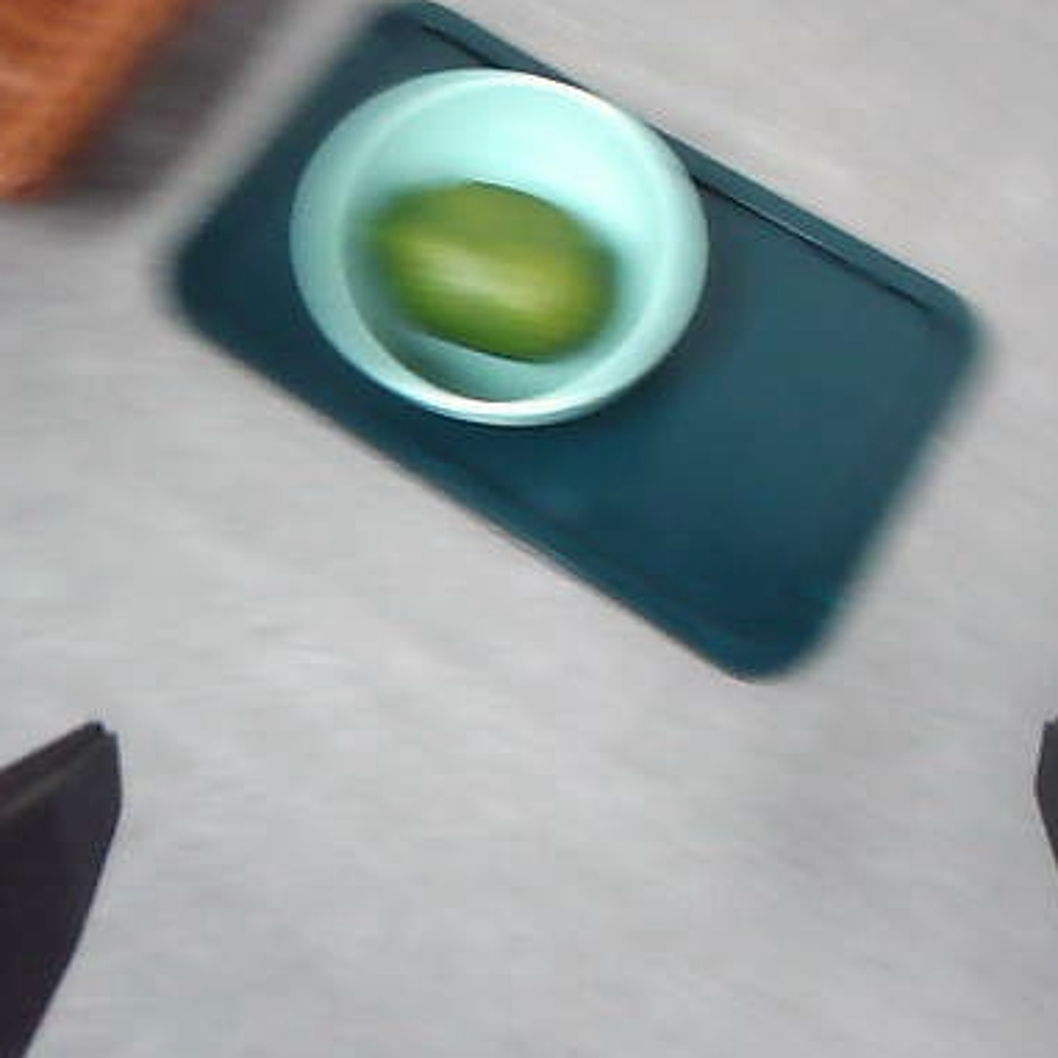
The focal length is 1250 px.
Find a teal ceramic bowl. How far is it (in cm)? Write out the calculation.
Pixel: (504, 129)
Edge pixels: (419, 404), (576, 89)
Apparent span = sqrt((576 - 419)^2 + (404 - 89)^2) = 352 px
Actual span ≈ 11.9 cm
Depth = focal length * actual span / apparent span = 1250 * 11.9 / 352 = 42.3 cm
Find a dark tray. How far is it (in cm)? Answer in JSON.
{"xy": [726, 492], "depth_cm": 43.2}
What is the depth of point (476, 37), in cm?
49.1
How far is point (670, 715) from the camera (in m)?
0.410
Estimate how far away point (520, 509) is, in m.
0.428
